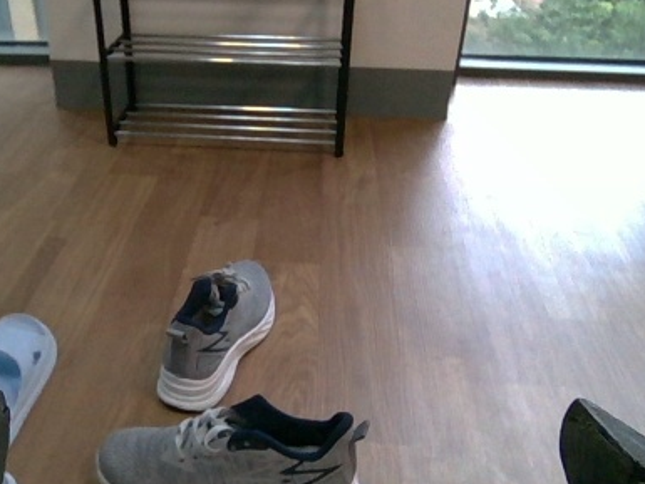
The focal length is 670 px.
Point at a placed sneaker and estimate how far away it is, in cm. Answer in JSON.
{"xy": [248, 463], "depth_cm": 62.2}
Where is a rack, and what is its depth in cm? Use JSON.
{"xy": [292, 124], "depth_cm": 153.8}
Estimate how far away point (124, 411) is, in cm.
78.4
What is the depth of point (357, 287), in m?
0.981
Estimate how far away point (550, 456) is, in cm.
71.1
